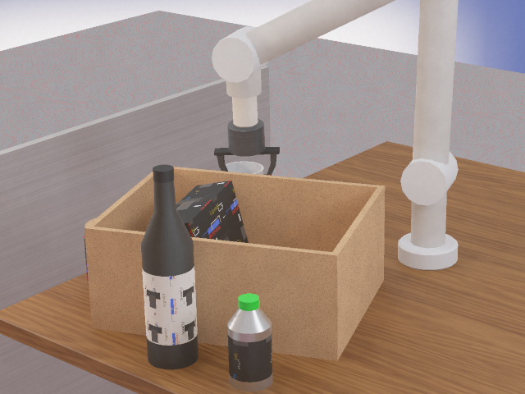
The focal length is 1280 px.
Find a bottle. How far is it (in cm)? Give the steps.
Position in the image: (249, 346)
Edges: (228, 343), (271, 342)
Size in pixels = sqrt((271 - 228)**2 + (343 - 342)**2) = 43 px
True size ~ 6.1 cm
Distance from the camera = focal length * true size / size in pixels = 1280 * 6.1 / 43 = 181.6 cm
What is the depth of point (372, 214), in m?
2.035
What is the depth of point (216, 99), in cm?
292.4
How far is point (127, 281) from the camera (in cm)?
196.5
